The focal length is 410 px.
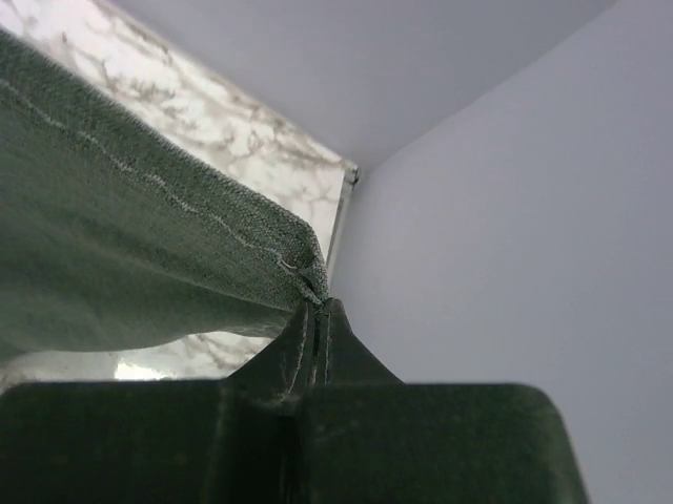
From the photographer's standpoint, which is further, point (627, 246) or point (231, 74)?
point (231, 74)

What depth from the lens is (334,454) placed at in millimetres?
30

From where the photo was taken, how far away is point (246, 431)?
4.3 cm

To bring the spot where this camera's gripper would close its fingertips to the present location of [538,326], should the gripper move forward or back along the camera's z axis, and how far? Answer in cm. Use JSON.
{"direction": "forward", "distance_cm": 23.7}

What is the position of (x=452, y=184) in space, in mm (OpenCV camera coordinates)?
(160, -99, 584)

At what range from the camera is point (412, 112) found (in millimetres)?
674

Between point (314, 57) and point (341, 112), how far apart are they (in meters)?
0.109

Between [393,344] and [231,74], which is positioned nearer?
[393,344]

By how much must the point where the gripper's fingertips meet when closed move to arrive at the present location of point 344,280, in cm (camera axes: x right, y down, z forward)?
(1.5, 2.6, 55.7)

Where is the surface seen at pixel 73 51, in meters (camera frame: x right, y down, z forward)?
(-0.352, -0.267, 0.538)

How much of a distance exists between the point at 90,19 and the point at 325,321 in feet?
2.171

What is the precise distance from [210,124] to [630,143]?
1.779 feet

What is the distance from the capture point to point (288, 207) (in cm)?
67.4

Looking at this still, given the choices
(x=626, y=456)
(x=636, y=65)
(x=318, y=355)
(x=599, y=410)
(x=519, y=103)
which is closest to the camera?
(x=318, y=355)

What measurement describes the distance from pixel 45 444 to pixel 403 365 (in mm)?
501

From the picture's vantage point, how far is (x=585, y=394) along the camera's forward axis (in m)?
0.329

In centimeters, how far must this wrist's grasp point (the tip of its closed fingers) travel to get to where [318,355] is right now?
5.6

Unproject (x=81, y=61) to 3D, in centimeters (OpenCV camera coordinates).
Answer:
(-34.3, -25.6, 54.2)

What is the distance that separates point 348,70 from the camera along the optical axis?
2.052 ft

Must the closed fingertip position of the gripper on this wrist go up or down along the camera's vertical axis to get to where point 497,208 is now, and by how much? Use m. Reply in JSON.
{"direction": "up", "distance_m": 0.075}

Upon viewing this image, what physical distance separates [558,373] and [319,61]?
1.721 feet

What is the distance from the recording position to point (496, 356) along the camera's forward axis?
1.340 feet

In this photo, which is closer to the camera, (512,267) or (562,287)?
(562,287)

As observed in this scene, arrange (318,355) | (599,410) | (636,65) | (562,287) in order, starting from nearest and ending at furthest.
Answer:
(318,355), (599,410), (562,287), (636,65)

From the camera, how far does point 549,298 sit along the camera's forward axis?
389 millimetres

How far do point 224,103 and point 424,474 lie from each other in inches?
27.79

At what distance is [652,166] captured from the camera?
0.365m
